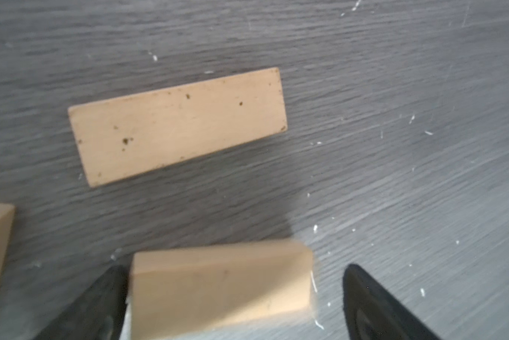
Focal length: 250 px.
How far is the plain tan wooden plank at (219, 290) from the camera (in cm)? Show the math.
True span ≈ 6.9 cm
Edge pixels: (130, 298), (314, 282)
Apparent span = sqrt((314 - 130)^2 + (298 - 282)^2) = 185 px
Depth = focal length * true span / apparent span = 250 * 6.9 / 185 = 9.3 cm
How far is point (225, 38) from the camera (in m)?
0.106
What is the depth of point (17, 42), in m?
0.081
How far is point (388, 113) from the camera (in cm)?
14.2
